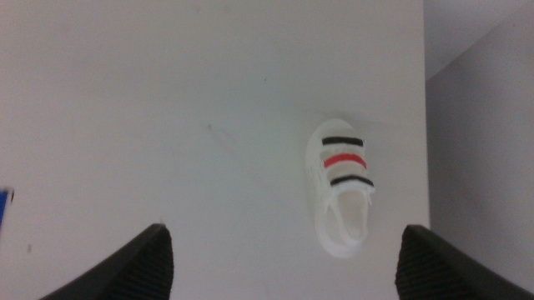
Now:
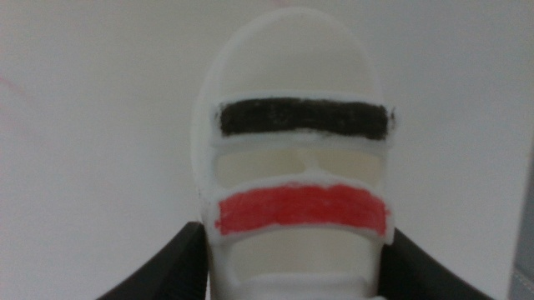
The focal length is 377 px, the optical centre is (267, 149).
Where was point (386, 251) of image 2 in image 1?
on the gripper
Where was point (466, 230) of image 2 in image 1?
[422, 220]
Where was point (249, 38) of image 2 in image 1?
[318, 122]
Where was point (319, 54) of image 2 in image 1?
[348, 130]
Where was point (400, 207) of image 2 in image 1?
[388, 206]
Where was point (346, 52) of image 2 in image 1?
[359, 131]
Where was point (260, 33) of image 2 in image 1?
[323, 120]
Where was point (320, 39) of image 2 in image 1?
[348, 125]
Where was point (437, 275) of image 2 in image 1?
on the gripper
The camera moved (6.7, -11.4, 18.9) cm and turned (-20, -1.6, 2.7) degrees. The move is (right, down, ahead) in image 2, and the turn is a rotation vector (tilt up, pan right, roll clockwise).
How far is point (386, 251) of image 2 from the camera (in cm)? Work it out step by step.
Match in image 1: it moves with the camera, so can't triangulate
Depth by eye ≈ 10.1 cm
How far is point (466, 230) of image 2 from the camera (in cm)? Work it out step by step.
Match in image 1: (422, 220)
Lens distortion: small
With the camera's turn undone = (422, 220) rotated by (20, 1.6, -2.7) degrees = (434, 79)
Disparity in y = 79 - 230 = -151 px
Pixels from centre = 79 - 149 = -70 px
Depth = (focal length × move down - pixels from centre × move ahead) / disparity = (377 × (-11.4) - (-70) × 18.9) / (-151) = (-4297.8 - (-1323)) / (-151) = -2974.8 / (-151) = 19.7 cm
